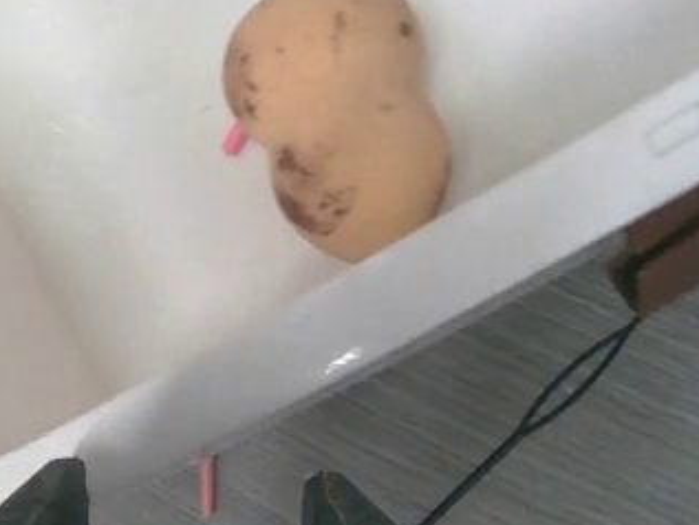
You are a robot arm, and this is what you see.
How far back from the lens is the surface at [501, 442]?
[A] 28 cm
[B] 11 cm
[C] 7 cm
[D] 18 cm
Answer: A
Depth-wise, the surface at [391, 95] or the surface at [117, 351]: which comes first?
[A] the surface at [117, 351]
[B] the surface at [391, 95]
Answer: B
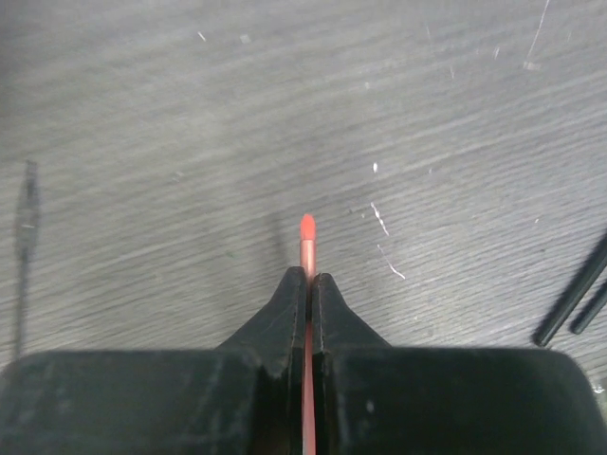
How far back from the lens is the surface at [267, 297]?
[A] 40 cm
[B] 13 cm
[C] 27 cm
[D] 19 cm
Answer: D
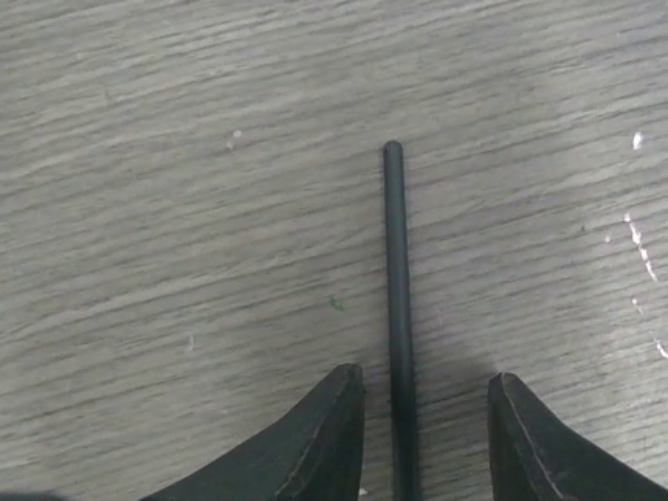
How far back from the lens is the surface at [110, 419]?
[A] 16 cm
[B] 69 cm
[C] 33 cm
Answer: A
